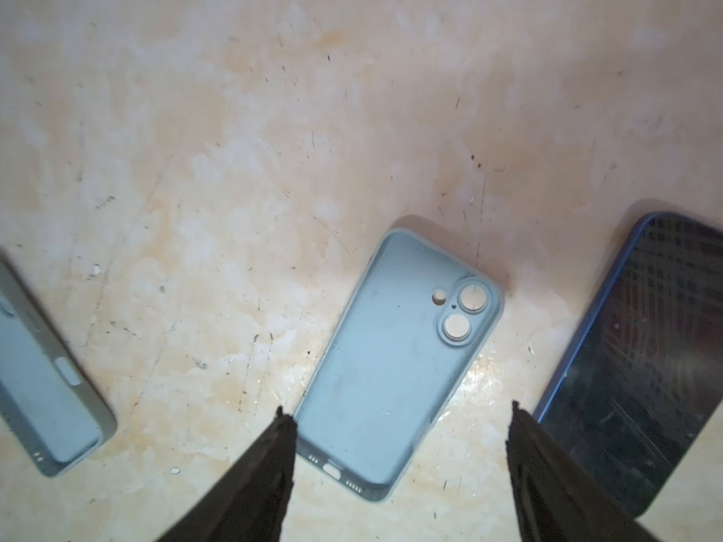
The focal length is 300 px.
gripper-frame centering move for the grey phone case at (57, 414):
26 cm to the left, 11 cm down
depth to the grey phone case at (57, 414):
23 cm
